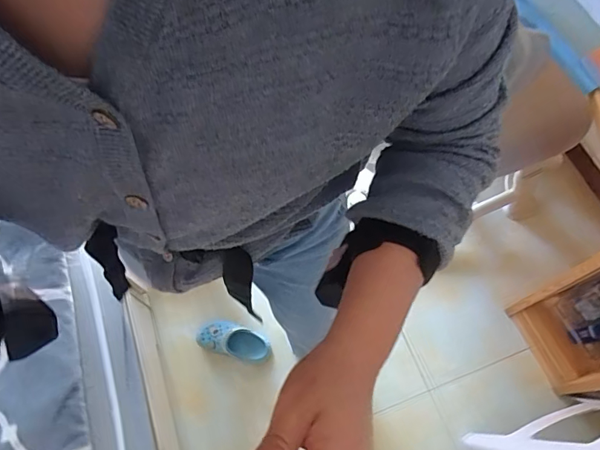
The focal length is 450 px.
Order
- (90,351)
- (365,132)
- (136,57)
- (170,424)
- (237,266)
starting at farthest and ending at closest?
(170,424)
(90,351)
(237,266)
(365,132)
(136,57)

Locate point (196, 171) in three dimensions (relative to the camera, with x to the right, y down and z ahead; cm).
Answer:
(-6.0, -3.1, 26.1)

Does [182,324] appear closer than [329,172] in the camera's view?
No

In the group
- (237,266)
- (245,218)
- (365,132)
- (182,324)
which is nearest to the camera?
(365,132)

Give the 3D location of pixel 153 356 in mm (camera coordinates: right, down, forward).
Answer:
(-396, 355, 1218)

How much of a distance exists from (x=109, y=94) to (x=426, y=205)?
21.4 cm

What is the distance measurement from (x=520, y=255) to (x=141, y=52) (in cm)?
134.0

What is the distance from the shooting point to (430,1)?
21.1 centimetres

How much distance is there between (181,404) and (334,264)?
0.99 metres

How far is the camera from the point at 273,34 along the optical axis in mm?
207

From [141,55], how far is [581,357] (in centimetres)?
123.2

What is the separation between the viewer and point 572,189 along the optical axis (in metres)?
1.39

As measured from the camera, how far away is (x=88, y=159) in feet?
0.80

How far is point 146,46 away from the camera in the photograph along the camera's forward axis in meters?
0.20

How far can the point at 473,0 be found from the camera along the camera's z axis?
21.2 centimetres

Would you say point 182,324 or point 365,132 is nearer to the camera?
point 365,132

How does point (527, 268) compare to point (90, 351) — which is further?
point (527, 268)

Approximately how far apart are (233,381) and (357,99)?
1.21 metres

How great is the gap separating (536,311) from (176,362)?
3.220 feet

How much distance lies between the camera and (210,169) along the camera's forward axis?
0.26m

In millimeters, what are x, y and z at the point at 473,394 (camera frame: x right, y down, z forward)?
(495, 485, 1262)

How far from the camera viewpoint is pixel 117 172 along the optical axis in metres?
0.25

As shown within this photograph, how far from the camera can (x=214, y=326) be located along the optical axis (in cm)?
122.6
